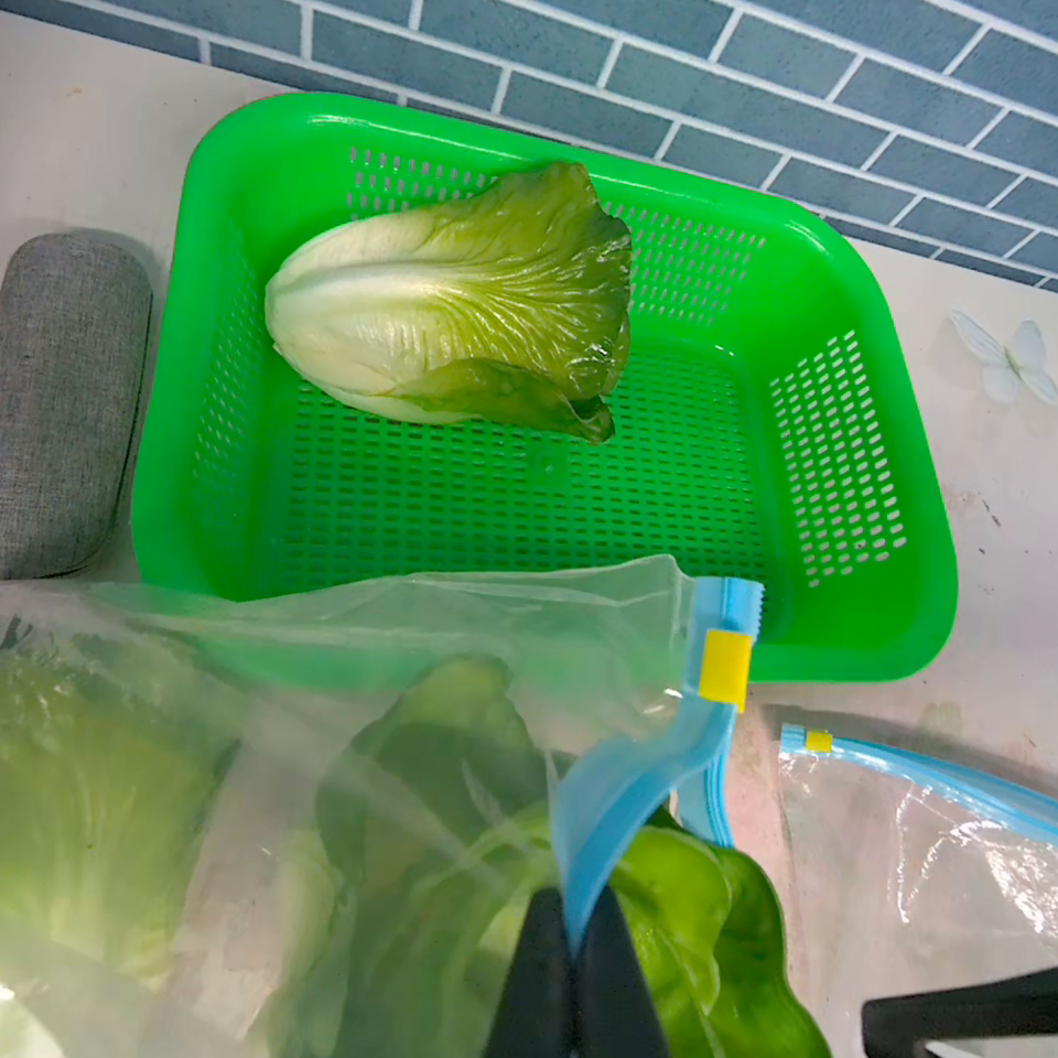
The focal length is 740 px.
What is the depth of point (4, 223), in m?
0.38
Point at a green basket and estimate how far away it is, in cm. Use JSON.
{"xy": [762, 472], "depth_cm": 47.0}
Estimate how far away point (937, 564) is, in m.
0.36
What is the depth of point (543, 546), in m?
0.41
